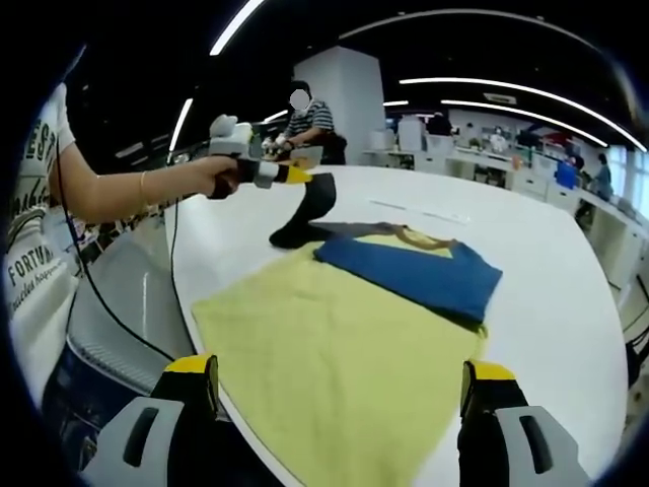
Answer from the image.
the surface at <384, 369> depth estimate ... 0.192 m
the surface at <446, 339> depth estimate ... 0.209 m
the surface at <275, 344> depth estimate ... 0.232 m
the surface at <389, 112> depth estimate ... 4.769 m
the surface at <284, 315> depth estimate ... 0.274 m
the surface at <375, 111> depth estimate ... 2.722 m
